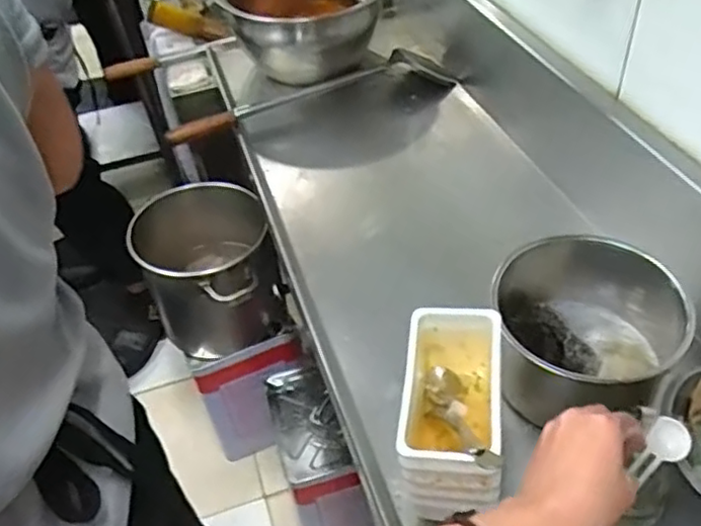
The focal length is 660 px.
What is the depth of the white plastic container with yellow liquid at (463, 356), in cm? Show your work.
Edge pixels: (448, 308), (448, 471)
Real size ≈ 13.3 cm
Apparent size = 471 - 308 = 163 px
Distance = focal length · real size / apparent size = 660 · 13.3 / 163 = 53.9 cm
